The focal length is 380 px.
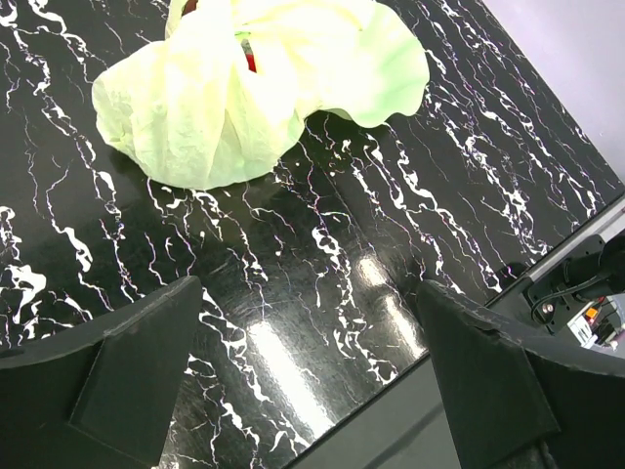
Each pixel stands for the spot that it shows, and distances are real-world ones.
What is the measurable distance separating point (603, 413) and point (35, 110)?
543 millimetres

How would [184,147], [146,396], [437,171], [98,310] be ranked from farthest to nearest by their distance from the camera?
[437,171] → [98,310] → [184,147] → [146,396]

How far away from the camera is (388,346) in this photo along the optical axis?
0.457 metres

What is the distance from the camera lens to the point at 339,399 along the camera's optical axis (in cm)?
42.1

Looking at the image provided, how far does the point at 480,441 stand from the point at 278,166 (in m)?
0.437

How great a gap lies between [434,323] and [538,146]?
660 millimetres

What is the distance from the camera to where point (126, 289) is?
0.395m

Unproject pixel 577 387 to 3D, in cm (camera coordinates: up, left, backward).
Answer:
(-2.3, -4.0, -5.7)

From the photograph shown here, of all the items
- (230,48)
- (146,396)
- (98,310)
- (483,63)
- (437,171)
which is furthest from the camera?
(483,63)

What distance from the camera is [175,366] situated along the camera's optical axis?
4.81 inches

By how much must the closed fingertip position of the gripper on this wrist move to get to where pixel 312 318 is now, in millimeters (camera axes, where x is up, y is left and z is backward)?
(-73, 0, -292)

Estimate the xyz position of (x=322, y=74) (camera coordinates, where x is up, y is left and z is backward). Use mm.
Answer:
(163, -9, -380)

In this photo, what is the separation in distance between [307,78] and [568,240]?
0.497 meters

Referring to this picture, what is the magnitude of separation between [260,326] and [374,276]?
6.17 inches

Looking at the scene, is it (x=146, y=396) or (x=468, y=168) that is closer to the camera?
(x=146, y=396)

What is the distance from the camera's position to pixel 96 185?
420 mm

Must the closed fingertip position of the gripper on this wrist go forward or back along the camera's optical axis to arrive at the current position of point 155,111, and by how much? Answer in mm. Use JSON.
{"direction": "forward", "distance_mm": 176}

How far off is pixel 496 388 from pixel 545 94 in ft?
2.596

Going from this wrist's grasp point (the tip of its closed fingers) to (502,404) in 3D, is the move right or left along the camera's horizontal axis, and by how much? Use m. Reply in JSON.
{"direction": "right", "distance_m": 0.041}

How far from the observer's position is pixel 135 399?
94 millimetres

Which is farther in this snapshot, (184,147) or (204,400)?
(204,400)

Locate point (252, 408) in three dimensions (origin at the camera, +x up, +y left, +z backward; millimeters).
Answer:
(-177, 64, -393)

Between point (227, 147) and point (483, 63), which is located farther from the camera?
point (483, 63)

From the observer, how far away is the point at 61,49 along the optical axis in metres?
0.459

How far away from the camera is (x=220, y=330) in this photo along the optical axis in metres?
0.409

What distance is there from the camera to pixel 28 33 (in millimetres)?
453

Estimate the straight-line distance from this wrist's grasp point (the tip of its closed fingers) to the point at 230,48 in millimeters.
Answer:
210
